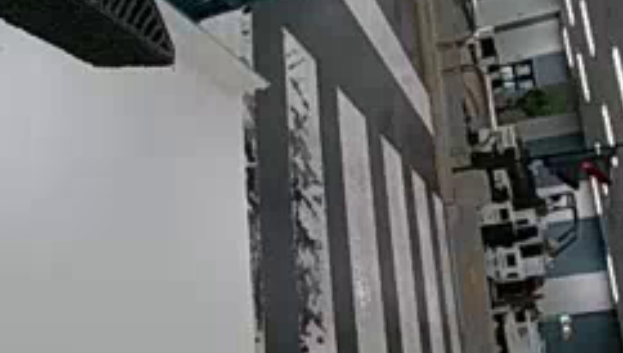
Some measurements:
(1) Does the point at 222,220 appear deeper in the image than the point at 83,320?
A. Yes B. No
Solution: A
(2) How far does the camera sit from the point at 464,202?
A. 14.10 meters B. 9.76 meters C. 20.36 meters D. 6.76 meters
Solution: D
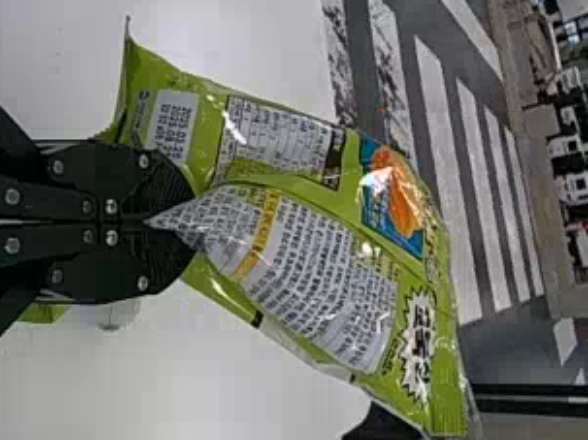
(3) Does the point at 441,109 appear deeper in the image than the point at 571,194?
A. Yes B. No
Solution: B
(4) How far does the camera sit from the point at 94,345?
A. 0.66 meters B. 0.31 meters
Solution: B
